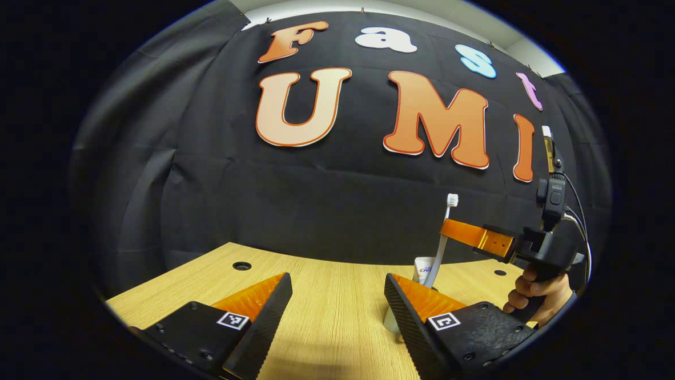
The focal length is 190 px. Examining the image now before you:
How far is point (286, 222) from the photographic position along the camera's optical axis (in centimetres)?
61.7

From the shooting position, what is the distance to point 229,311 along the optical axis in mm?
69

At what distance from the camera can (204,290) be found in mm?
300

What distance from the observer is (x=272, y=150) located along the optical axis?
1.920 ft

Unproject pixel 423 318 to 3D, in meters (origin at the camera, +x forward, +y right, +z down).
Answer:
(0.070, 0.049, 0.081)

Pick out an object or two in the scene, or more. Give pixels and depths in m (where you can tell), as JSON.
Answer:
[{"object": "white toothbrush", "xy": [442, 244]}, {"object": "pale cup", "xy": [390, 320], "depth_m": 0.262}, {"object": "wooden desktop", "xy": [324, 318], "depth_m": 0.301}, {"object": "white toothpaste tube", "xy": [425, 268], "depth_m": 0.275}]

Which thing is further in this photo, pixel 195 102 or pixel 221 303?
pixel 195 102

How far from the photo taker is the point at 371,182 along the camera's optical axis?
562 millimetres

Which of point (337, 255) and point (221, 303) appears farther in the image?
point (337, 255)

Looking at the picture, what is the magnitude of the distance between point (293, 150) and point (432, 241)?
1.979ft

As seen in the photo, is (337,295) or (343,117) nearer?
(337,295)

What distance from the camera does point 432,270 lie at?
0.856 feet

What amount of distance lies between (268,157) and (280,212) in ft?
0.728

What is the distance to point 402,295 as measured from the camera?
99mm

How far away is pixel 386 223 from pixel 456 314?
20.82 inches

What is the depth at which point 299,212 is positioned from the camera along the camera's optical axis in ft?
1.986

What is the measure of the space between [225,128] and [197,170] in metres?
0.221

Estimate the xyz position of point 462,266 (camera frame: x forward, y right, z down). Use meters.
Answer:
(0.550, 0.508, 0.345)
